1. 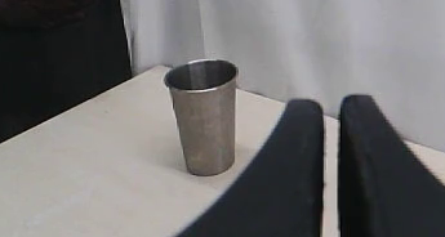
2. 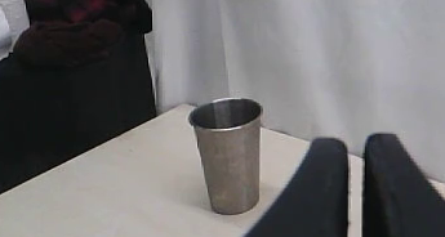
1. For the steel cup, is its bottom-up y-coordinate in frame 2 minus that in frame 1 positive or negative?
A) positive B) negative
B
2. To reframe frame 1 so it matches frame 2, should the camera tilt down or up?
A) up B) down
A
